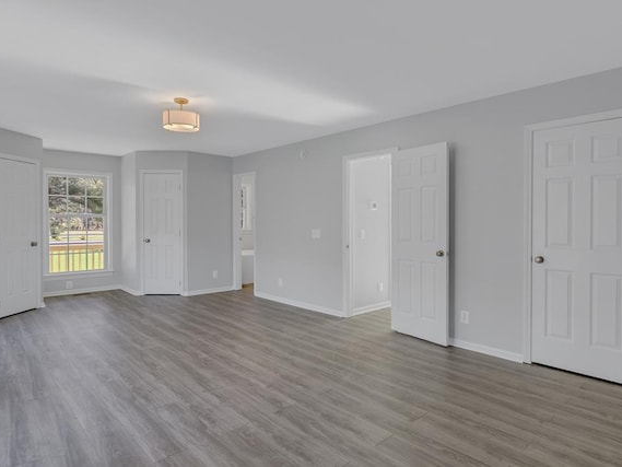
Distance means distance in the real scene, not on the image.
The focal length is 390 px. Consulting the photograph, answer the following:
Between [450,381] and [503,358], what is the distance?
83cm

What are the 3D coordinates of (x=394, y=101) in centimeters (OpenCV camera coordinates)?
(84, -133, 387)

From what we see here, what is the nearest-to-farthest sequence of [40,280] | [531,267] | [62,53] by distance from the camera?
[62,53] < [531,267] < [40,280]

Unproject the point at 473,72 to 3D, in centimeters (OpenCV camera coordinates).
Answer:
(133, -131, 311)

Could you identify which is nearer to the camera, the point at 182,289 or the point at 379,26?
the point at 379,26

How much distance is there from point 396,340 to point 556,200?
2091 millimetres

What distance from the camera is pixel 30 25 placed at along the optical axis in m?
2.43

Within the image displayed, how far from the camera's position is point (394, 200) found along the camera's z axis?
445cm

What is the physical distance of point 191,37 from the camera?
8.43 feet

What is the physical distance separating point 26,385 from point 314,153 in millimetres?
4105

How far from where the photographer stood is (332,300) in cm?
536

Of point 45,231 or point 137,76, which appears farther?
point 45,231

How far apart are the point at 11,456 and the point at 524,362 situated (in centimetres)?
381

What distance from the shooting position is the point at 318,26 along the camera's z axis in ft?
7.99

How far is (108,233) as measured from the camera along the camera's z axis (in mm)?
7329

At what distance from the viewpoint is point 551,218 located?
131 inches

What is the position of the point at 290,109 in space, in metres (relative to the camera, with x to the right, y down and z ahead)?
(-0.22, -1.34, 4.22)

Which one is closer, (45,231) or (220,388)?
(220,388)

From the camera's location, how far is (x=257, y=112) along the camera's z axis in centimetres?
431

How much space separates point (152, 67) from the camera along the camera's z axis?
121 inches

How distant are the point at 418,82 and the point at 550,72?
3.41 feet

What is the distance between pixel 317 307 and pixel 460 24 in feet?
13.3

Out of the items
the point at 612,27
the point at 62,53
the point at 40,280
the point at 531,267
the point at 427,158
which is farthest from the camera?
the point at 40,280
